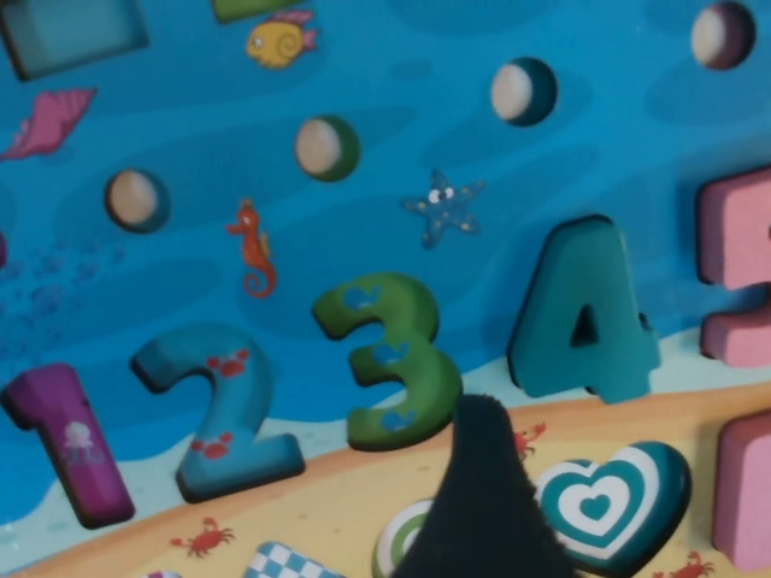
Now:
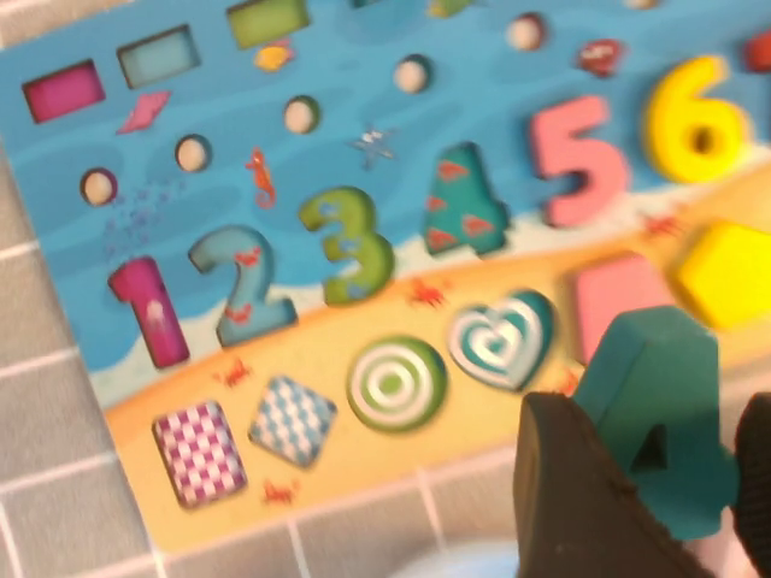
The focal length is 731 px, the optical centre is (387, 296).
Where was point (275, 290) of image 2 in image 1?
[271, 425]
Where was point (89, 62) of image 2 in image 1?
out of view
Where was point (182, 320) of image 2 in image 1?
[122, 462]
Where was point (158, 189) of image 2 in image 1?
[77, 257]
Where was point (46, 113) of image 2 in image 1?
out of view
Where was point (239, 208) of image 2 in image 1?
[216, 299]
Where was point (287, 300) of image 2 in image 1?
[289, 438]
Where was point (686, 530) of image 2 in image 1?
out of view
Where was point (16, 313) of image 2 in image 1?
out of view
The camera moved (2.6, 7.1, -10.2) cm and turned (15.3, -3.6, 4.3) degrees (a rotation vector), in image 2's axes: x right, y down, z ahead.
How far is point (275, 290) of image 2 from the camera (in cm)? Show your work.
In image 1: (271, 425)
Lens distortion: small
Without the rotation = (271, 425) rotated by (-15.3, 3.6, -4.3) degrees = (328, 647)
Shift in y = 647 - 290 = 357 px
Pixels from centre = 647 - 296 = 351 px
Depth = (focal length · move down - pixels from centre · move ahead) / shift = (731 · 7.1 - 351 · (-10.2)) / 357 = (5190.1 - (-3580.2)) / 357 = 8770.3 / 357 = 24.6 cm
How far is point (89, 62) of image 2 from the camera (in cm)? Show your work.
In image 1: out of view, so can't triangulate
Depth ≈ 24.6 cm
